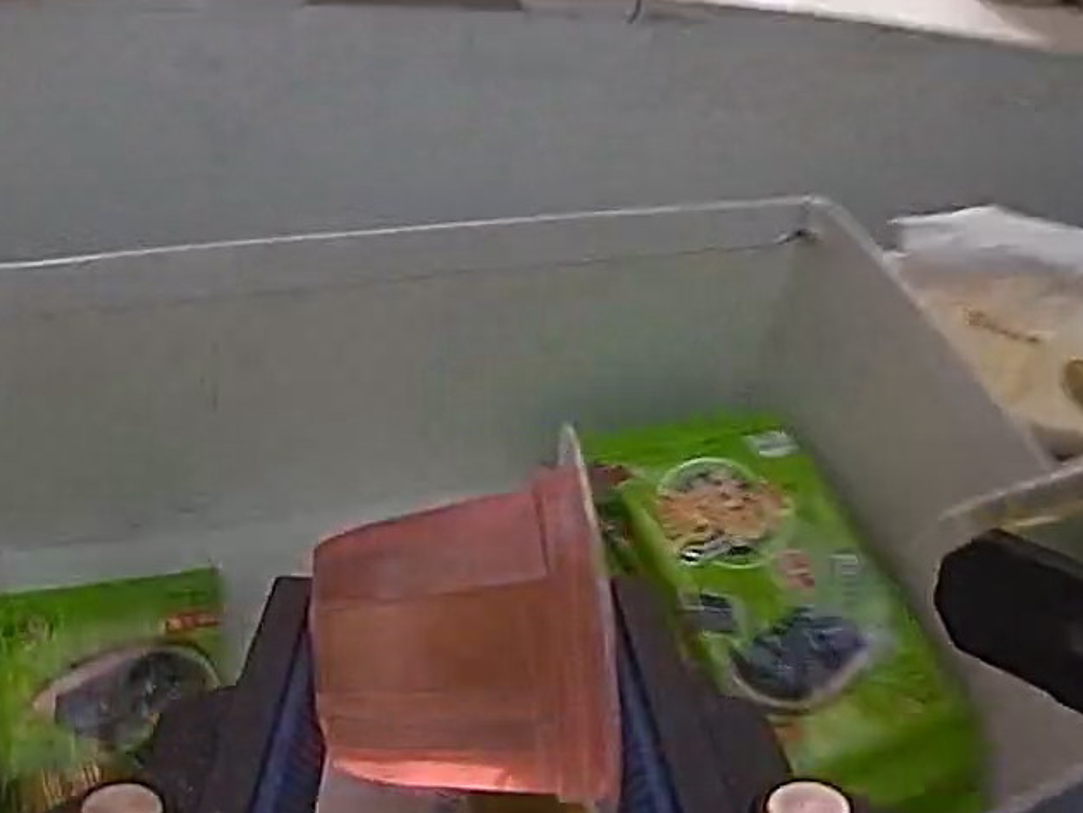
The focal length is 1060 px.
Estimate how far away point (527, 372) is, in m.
0.339
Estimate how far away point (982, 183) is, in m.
0.546
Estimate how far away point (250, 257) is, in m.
0.279
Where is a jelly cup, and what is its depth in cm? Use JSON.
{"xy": [460, 651], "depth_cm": 10.8}
